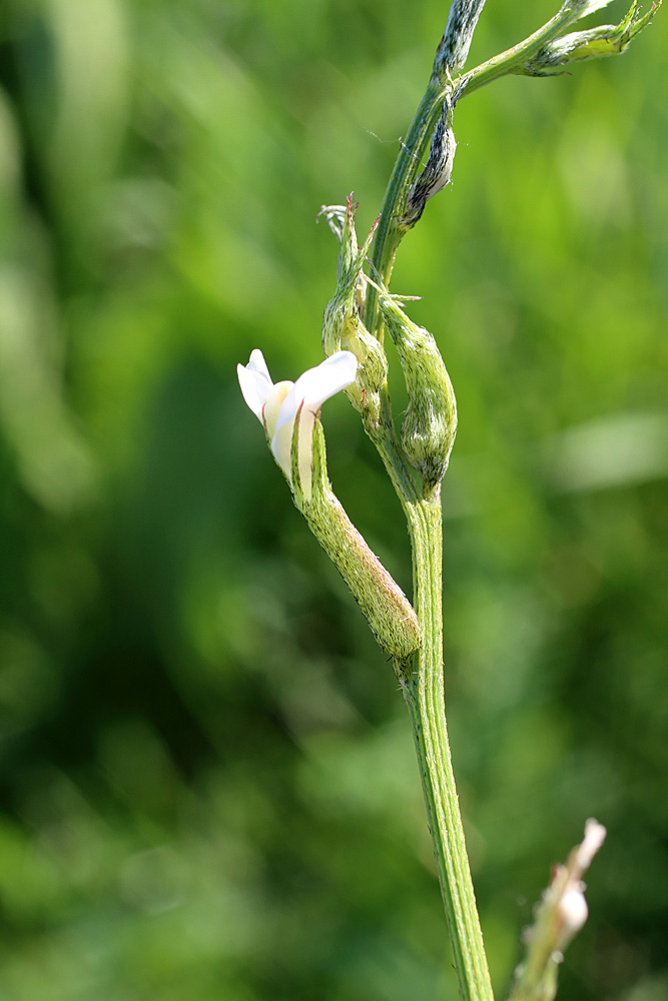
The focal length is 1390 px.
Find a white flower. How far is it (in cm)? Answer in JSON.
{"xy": [290, 402], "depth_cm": 10.0}
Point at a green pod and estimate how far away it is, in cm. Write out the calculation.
Location: (351, 318)
Opposite edges: (349, 198), (365, 408)
Size in pixels = sqrt((365 - 349)**2 + (408 - 198)**2) = 211 px
True size ~ 1.5 cm
Depth = focal length * true size / size in pixels = 1390 * 1.5 / 211 = 9.9 cm
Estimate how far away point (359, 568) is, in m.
0.104
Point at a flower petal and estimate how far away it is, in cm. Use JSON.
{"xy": [318, 385], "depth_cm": 9.5}
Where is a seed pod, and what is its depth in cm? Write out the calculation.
Location: (423, 395)
Opposite edges: (387, 293), (439, 481)
Size in pixels = sqrt((439 - 387)**2 + (481 - 293)**2) = 195 px
True size ~ 1.4 cm
Depth = focal length * true size / size in pixels = 1390 * 1.4 / 195 = 10.0 cm
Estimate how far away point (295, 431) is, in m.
0.103
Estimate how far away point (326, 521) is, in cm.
10.6
